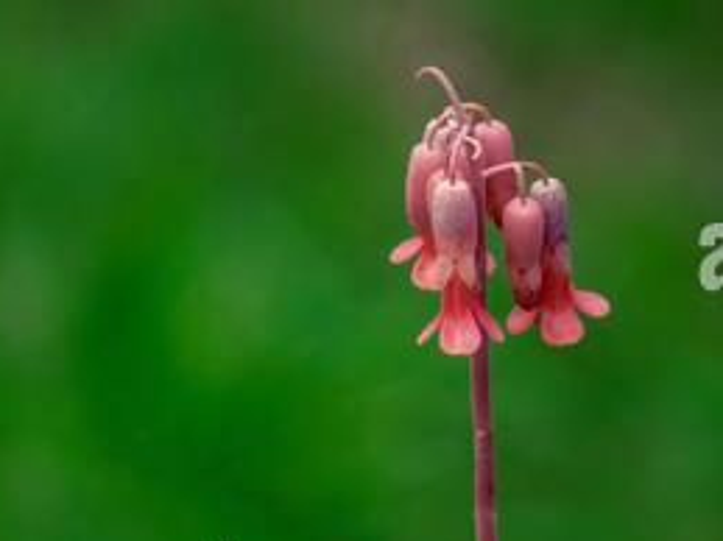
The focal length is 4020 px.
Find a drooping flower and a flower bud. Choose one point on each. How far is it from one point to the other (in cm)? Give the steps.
Drooping flower: pixel (456, 269), depth ≈ 81.3 cm
Flower bud: pixel (523, 249), depth ≈ 82.3 cm
Gap in the image plane ≈ 1.5 cm
Depth gap = 82.3 - 81.3 = 1.0 cm
Total distance = √(gap in the image plane² + depth gap²) = √(1.5² + 1.0²) = 1.8 cm
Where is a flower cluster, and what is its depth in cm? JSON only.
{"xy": [461, 218], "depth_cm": 79.8}
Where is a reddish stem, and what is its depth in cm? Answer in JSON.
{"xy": [487, 475], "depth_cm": 81.5}
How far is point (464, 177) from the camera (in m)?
0.81
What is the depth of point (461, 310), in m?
0.82
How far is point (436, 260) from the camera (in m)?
0.82
